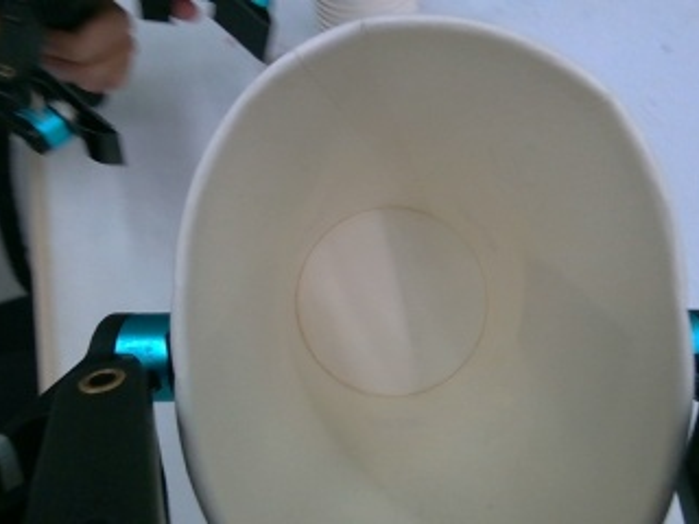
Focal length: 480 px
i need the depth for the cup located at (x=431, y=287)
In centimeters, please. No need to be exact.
12
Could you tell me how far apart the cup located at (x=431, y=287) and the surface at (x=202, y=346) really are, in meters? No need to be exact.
0.06
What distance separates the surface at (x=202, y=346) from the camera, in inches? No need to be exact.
3
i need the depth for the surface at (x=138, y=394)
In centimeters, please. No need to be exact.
6
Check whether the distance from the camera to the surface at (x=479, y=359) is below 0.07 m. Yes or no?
no
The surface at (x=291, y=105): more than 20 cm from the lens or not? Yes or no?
no
